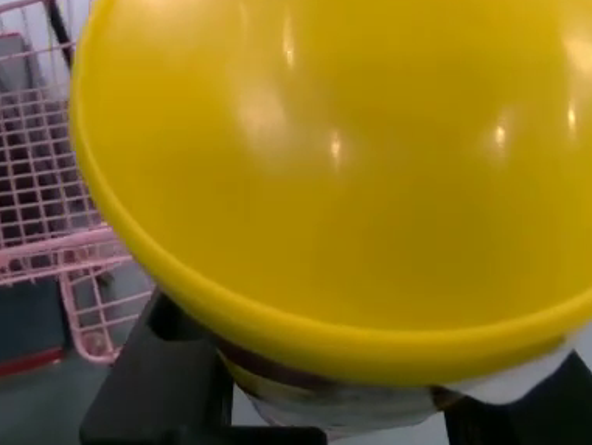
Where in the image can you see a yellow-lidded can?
(381,129)

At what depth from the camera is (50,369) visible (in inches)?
42.84

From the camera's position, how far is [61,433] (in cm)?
105.6

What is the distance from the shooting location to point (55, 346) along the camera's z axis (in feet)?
3.277

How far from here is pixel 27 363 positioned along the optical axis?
1.013 m

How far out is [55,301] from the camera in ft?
3.345

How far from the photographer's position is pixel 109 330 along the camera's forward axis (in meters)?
1.055

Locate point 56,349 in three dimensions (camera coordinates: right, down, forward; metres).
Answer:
(-0.474, 0.250, 1.002)

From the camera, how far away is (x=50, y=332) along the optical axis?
1003 mm

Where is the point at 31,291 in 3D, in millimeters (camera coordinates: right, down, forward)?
(-534, 140, 1018)

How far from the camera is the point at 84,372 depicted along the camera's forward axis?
110.2 centimetres
